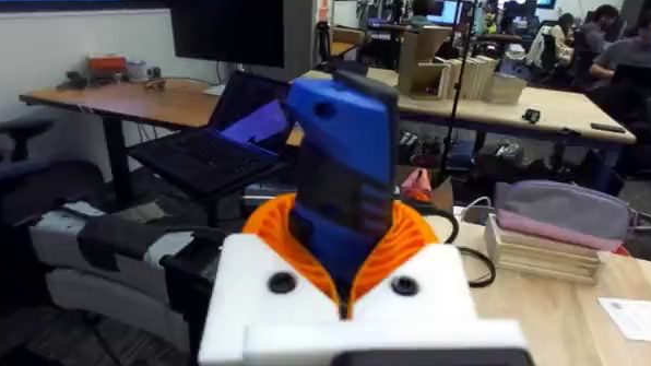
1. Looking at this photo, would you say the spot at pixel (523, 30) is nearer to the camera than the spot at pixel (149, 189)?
No
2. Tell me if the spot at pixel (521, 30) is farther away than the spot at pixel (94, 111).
Yes
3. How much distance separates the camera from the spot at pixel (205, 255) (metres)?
0.41 metres
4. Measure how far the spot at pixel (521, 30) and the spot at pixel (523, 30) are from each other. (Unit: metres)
0.03 metres
